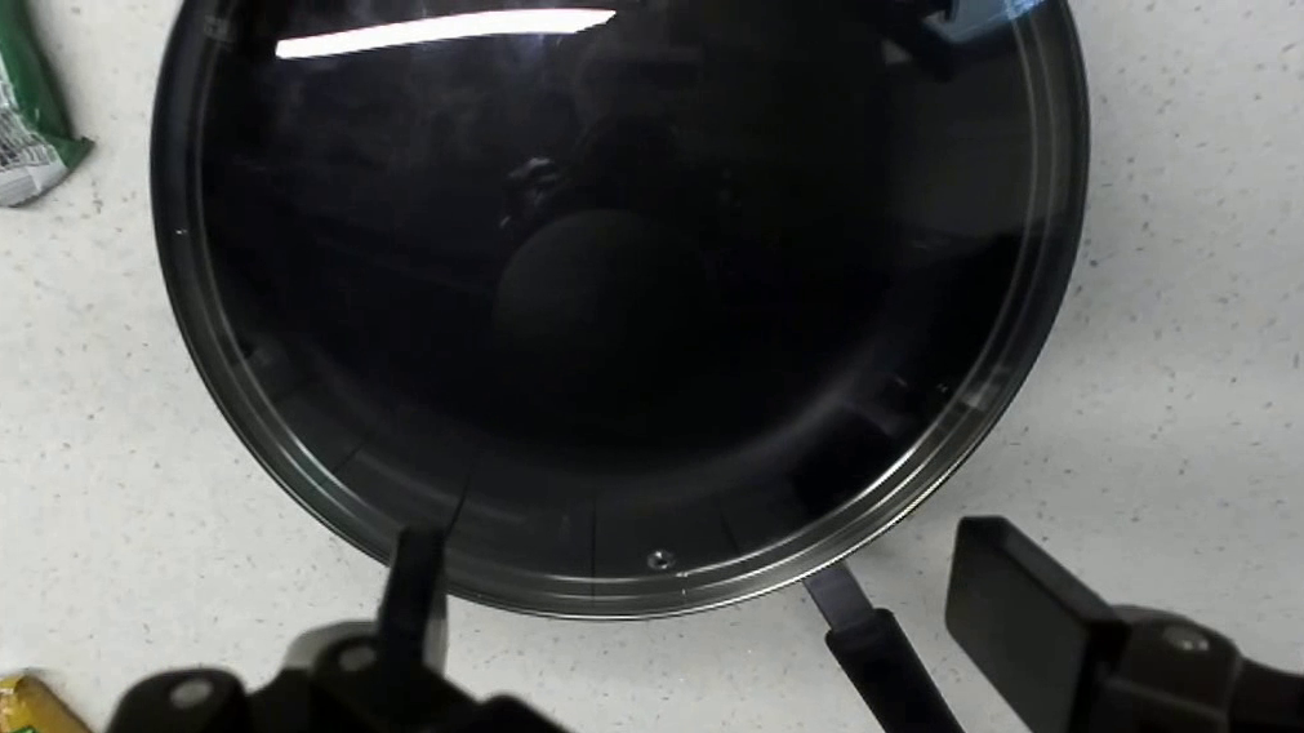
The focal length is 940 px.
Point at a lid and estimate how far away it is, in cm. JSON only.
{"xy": [734, 210], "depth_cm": 33.4}
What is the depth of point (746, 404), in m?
0.372
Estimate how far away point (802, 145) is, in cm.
32.3
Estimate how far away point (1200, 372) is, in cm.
36.4
